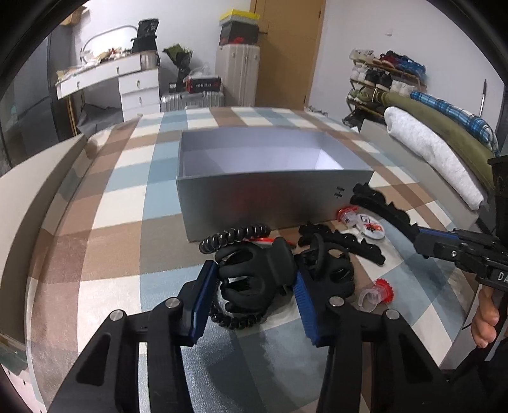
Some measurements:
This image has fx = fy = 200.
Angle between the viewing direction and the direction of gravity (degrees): 49
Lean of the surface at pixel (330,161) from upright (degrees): 2
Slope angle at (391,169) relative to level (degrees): 0
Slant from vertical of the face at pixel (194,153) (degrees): 4
